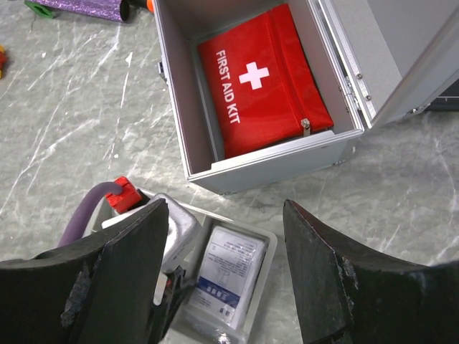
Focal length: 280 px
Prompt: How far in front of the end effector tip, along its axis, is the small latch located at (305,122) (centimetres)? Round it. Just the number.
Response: 16

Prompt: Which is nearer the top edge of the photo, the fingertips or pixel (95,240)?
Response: the fingertips

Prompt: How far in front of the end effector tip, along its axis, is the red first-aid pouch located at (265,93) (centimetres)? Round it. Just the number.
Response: 21

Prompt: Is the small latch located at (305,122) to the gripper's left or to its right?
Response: right

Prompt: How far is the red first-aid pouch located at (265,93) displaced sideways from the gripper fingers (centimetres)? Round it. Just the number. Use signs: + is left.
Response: -4

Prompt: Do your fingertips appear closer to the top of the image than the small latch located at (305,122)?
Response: no

